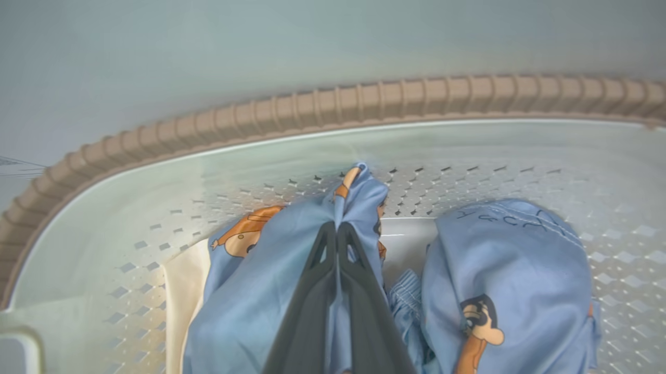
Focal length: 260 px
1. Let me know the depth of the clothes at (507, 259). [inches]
around 5.3 inches
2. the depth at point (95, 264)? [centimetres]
around 11.8 centimetres
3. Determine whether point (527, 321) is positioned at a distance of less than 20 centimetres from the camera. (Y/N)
Y
